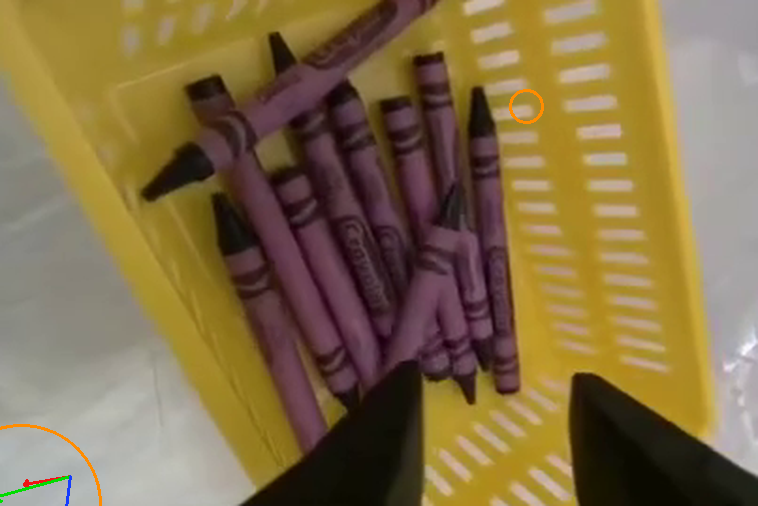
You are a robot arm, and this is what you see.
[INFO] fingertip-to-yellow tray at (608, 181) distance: 0.072 m.
